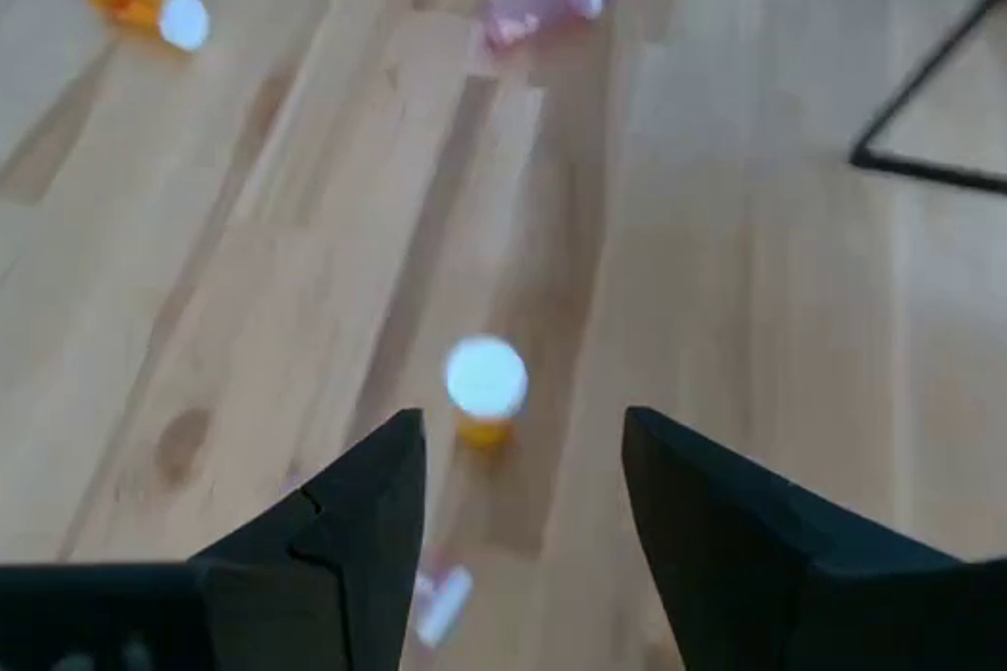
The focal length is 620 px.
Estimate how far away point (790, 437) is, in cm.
25.8
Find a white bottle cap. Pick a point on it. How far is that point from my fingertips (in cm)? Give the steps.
Where the fingertips would meet: pixel (535, 431), depth: about 10.9 cm
White bottle cap: pixel (183, 14), depth: about 32.3 cm
Ahead = object depth - fingertip depth = 32.3 - 10.9 = 21.4 cm
Right of the fingertips: about -16.4 cm
Down from the fingertips: about -18.1 cm
Total distance = sqrt(ahead^2 + right^2 + down^2) = sqrt(21.4^2 + (-16.4)^2 + (-18.1)^2) = 32.5 cm
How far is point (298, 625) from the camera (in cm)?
4.8
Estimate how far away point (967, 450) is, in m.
0.256
